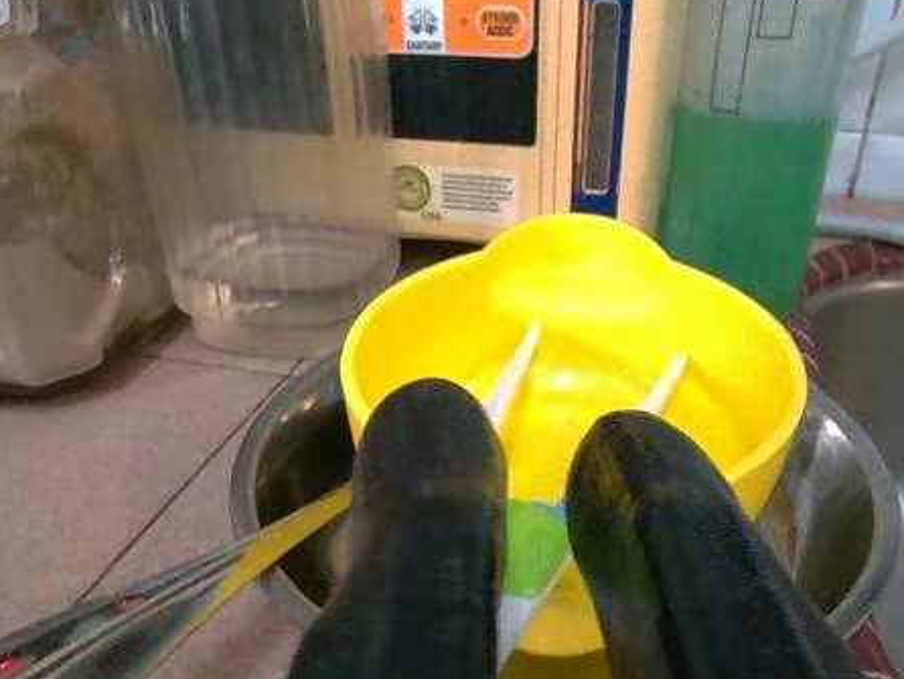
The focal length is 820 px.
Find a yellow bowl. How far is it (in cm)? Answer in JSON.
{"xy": [615, 307], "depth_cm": 23.9}
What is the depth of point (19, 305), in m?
0.256
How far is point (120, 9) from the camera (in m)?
0.252
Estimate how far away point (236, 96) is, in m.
0.275
